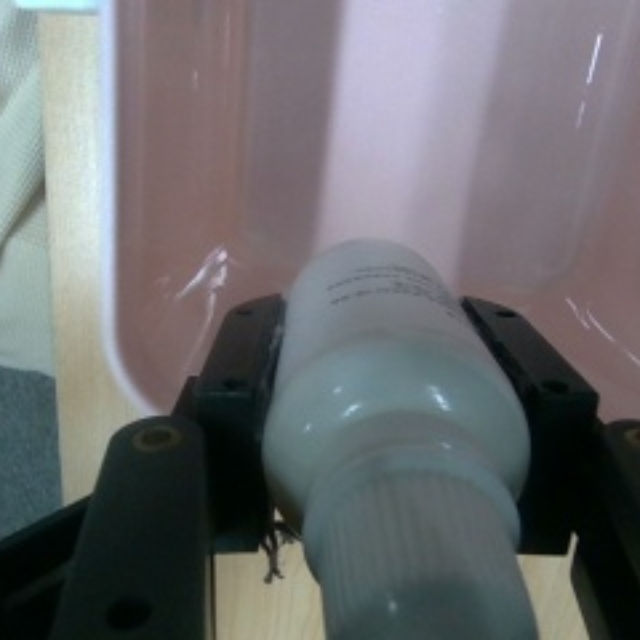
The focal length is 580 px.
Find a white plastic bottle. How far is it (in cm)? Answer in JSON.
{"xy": [396, 428], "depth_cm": 6.7}
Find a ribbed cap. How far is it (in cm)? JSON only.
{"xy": [412, 526], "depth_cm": 5.7}
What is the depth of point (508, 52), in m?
0.209
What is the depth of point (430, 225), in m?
0.234
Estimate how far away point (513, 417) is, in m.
0.073
